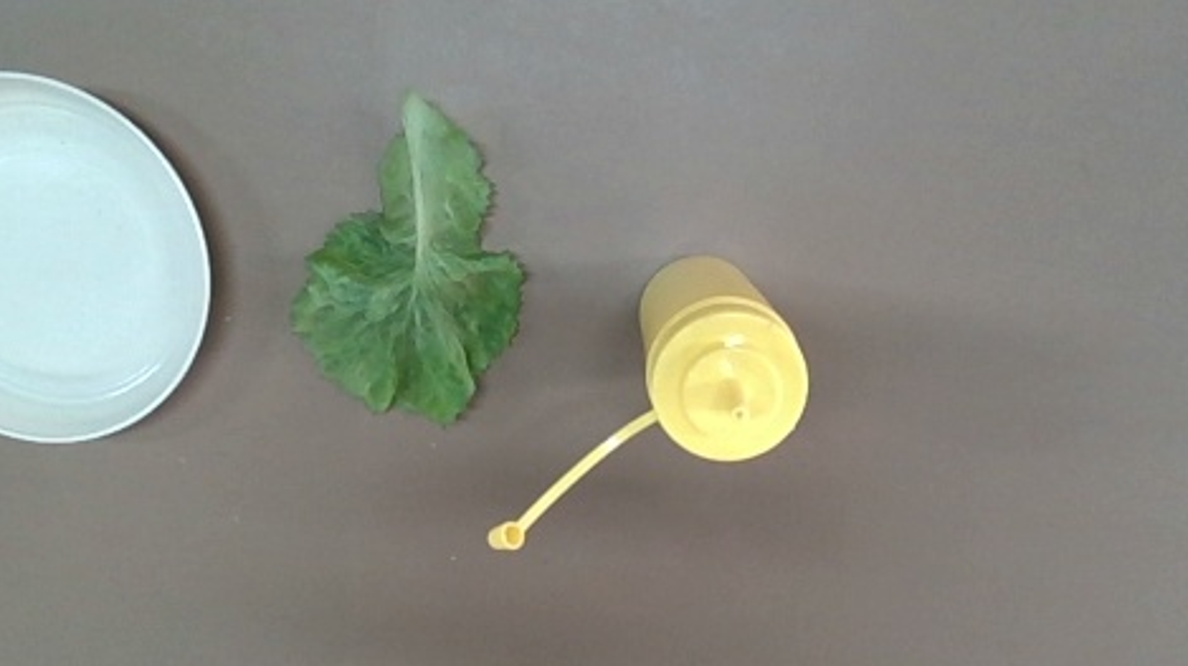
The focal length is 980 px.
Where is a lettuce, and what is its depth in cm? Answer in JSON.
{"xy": [414, 289], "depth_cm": 52.3}
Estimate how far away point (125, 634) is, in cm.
60.7
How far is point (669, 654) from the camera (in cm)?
59.6
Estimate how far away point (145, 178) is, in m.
0.523
